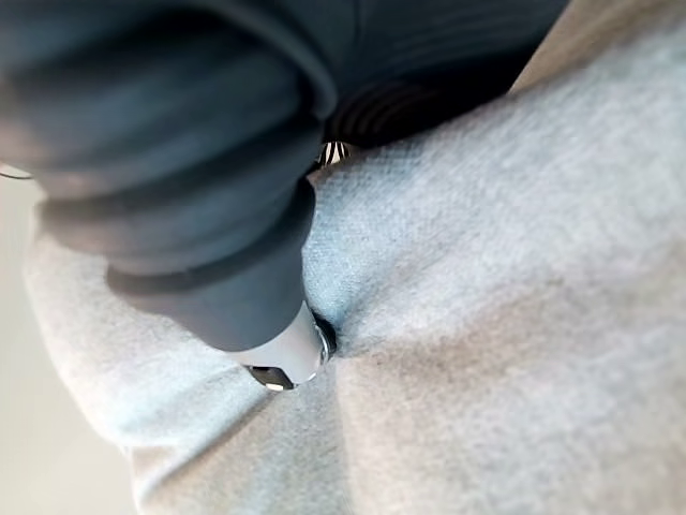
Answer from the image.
As the crow flies, the surface at (522, 454) to the surface at (497, 117) is 7.6 cm.
The surface at (330, 234) and the surface at (352, 83) differ in depth, and the closer of them is the surface at (352, 83).
From the surface at (401, 187) to the surface at (352, 83) it is 2.8 cm.
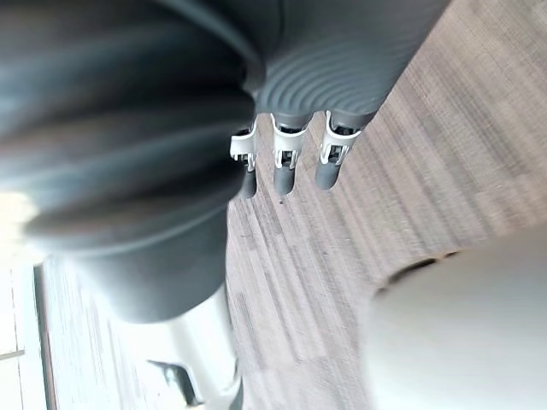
As the crow flies, the surface at (173, 24) to the surface at (185, 370) is 7.6 cm.
The surface at (508, 140) and the surface at (320, 383) differ in depth, and the closer of them is the surface at (508, 140).
From the surface at (477, 108) to the surface at (287, 49) it is 55.6 cm.
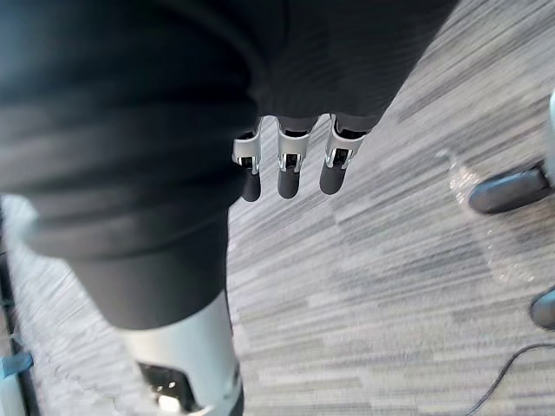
As the crow flies, the surface at (446, 153) to the surface at (210, 111) is 59.9 cm.
The surface at (446, 153) and the surface at (146, 167) differ in depth, and the closer of them is the surface at (146, 167).
From the surface at (284, 74) to the surface at (423, 279) it is 61.8 cm.
